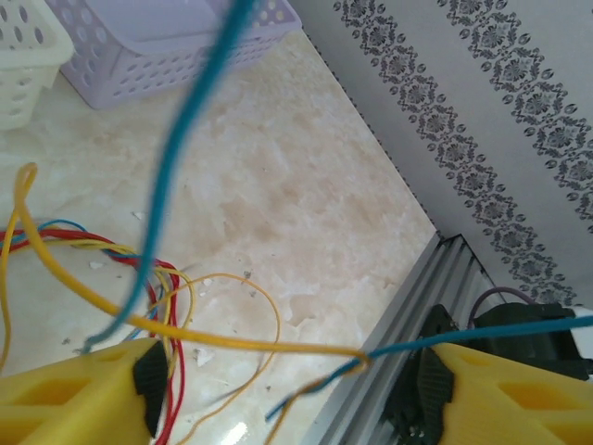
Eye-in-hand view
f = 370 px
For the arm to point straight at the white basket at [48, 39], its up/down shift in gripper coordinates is 7.7 cm up.
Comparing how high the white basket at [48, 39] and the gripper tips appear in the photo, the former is higher.
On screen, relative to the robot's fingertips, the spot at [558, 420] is lower.
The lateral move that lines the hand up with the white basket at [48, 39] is 13.8 cm to the left.
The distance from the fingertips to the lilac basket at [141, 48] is 22.8 cm.
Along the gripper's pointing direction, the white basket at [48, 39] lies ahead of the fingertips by 15.8 cm.
